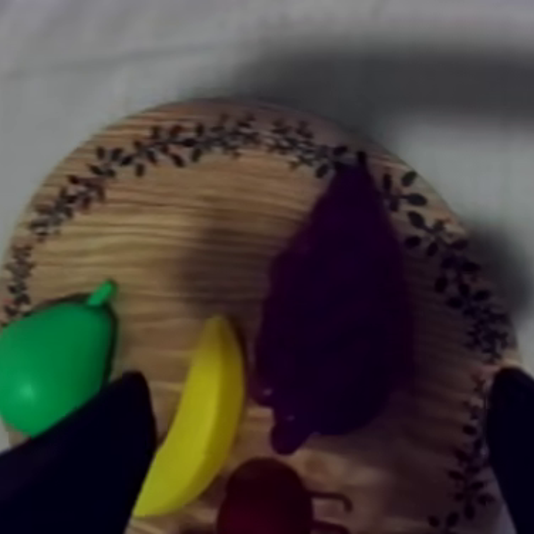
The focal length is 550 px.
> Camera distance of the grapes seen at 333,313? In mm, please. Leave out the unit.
214
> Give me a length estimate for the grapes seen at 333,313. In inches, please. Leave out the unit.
3.8
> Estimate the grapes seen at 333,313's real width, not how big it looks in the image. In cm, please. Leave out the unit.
6.0
